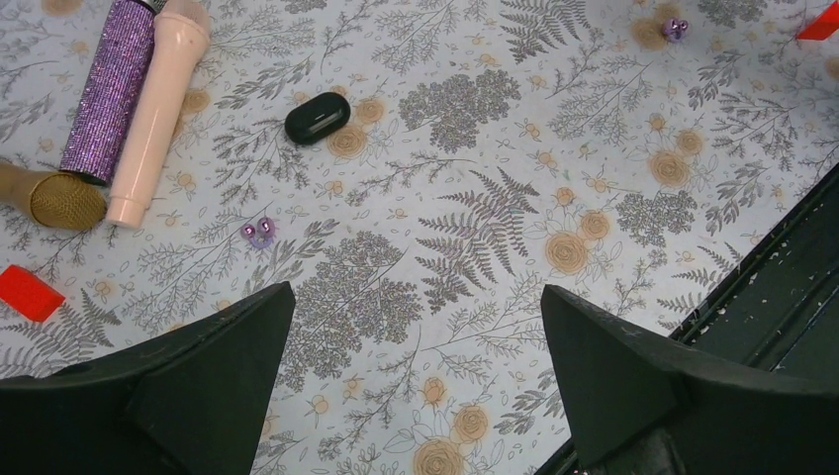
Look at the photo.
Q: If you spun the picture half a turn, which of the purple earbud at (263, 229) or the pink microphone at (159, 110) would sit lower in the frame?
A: The pink microphone
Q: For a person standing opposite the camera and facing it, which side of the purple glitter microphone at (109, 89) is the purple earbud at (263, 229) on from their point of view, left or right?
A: Left
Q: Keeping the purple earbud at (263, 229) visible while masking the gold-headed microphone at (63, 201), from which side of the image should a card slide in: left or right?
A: Left
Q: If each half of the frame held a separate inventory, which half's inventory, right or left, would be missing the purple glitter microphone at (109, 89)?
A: Right
